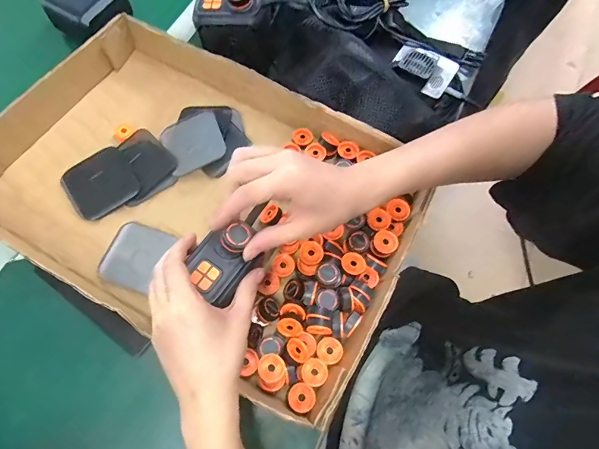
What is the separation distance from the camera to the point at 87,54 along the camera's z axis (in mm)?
441

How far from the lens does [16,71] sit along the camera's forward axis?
0.749m

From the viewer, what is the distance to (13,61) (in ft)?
2.421

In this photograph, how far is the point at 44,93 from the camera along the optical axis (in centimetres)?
42.0

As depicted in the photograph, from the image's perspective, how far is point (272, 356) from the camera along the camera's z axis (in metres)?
0.340

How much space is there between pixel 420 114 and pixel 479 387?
0.311 meters

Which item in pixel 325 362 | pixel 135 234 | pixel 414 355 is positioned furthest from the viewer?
pixel 414 355

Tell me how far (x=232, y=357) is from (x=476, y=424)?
0.201m

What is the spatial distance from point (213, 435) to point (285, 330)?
0.129m

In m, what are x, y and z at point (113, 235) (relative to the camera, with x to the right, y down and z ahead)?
(-0.215, 0.013, 0.396)

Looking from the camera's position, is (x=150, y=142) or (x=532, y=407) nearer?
(x=532, y=407)

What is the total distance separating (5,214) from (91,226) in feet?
0.314

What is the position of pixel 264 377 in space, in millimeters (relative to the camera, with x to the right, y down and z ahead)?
(-33, 144, 329)

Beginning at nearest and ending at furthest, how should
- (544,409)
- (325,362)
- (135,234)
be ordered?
(544,409) → (325,362) → (135,234)

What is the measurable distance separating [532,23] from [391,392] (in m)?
1.131

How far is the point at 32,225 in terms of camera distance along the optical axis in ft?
1.266

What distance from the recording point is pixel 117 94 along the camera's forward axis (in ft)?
1.557

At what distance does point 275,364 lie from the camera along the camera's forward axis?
0.338m

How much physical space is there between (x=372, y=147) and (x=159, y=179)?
10.29 inches

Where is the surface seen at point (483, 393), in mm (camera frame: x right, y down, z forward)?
(153, 142, 302)

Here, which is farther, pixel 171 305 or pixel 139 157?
pixel 139 157

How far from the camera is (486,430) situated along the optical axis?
0.906ft

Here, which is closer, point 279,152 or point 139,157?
point 279,152
